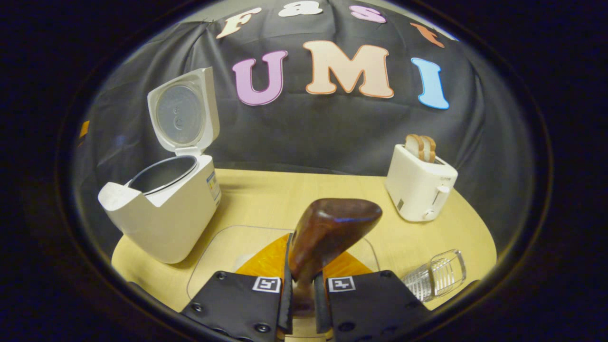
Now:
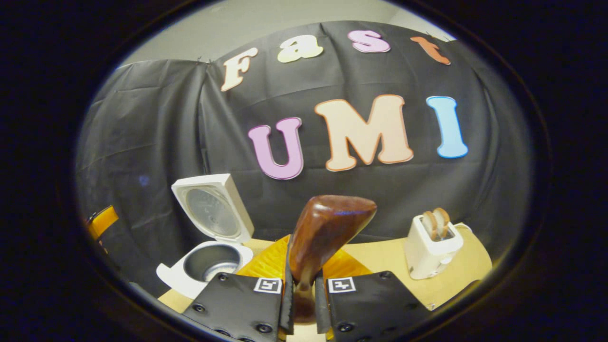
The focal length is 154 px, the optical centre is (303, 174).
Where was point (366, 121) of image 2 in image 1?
[351, 59]
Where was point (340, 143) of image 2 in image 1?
[322, 70]
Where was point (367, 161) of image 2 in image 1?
[348, 90]
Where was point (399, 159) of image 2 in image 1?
[379, 94]
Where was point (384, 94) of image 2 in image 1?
[371, 45]
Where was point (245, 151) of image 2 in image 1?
[226, 82]
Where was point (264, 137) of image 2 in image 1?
[248, 68]
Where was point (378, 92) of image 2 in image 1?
[366, 43]
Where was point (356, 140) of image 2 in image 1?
[339, 71]
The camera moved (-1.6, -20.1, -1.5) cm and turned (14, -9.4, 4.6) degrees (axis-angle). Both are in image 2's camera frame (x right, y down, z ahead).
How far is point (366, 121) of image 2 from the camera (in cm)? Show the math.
Match in image 1: (351, 59)
Lens distortion: too large to triangulate
Estimated depth ≈ 53.4 cm
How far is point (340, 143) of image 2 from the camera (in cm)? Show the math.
Match in image 1: (322, 70)
Lens distortion: too large to triangulate
Estimated depth ≈ 58.3 cm
